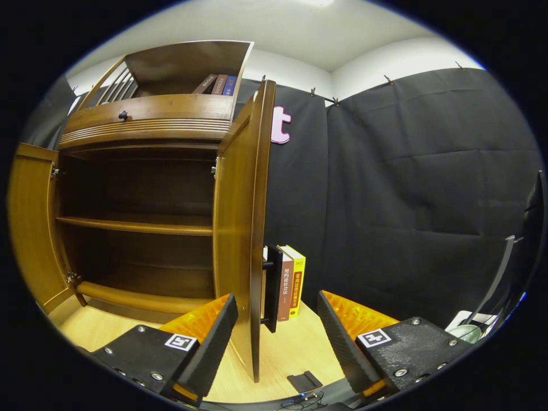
Compute the depth of the spot at (370, 183) in camera coordinates. 35.7 inches.
Compare the depth of the spot at (343, 145) and the spot at (414, 268); which is closer to the camera? The spot at (414, 268).
Give me the depth of the spot at (293, 93). 43.9 inches.
What distance separates the spot at (283, 105) from the camera? 42.6 inches.
I'm wondering how far the spot at (283, 105) is from the spot at (293, 93). 7.4 inches.
